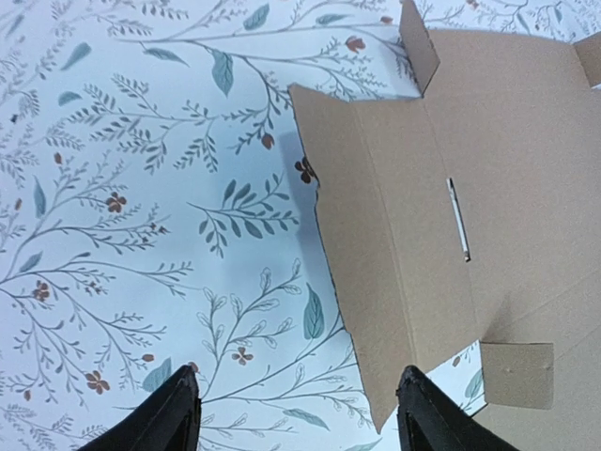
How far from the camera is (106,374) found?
0.175 metres

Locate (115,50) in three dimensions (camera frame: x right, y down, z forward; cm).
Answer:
(-14.1, -13.1, 19.5)

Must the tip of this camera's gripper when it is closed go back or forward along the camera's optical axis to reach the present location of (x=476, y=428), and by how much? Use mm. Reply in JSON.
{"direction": "back", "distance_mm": 37}

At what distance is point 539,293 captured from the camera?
0.683 feet

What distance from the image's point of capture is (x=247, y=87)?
0.201 metres

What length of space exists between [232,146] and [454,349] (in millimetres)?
207

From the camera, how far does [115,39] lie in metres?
0.196

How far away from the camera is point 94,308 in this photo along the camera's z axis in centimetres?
17.9

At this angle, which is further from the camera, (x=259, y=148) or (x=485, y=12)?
(x=485, y=12)

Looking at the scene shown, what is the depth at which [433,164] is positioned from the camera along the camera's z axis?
0.208m

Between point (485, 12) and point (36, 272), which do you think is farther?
point (485, 12)

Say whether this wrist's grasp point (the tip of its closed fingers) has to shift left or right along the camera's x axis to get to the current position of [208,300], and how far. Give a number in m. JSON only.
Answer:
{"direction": "left", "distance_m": 0.055}

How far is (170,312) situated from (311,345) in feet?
0.297

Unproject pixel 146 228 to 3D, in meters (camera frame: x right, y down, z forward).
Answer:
(-0.096, 0.005, 0.187)

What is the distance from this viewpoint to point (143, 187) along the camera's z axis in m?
0.189

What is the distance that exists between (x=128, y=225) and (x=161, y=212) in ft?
0.083

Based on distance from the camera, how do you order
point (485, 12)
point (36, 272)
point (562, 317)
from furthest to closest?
point (485, 12) > point (562, 317) > point (36, 272)

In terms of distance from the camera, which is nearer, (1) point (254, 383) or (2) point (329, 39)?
(1) point (254, 383)

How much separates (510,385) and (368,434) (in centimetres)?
10.9

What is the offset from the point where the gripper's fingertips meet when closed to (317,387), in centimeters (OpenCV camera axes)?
(1.2, 5.5, 9.5)

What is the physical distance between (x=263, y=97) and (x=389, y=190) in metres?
0.103

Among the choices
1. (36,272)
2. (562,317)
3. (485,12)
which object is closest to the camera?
(36,272)

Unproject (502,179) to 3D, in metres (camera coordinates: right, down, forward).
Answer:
(0.159, -0.031, 0.213)

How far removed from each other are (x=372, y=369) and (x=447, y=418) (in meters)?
0.084

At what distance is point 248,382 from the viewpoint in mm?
184

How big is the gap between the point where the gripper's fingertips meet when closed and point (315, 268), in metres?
0.105

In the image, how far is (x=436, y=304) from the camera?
0.199 meters
